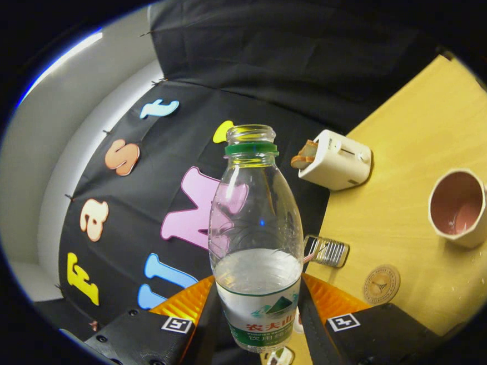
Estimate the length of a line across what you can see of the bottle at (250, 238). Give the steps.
True size ~ 5.8 cm
Endpoints: (208, 238), (303, 238)
Apparent size = 303 - 208 = 95 px
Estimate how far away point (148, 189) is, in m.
0.696
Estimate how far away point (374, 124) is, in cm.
49.1
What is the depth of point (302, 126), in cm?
89.8
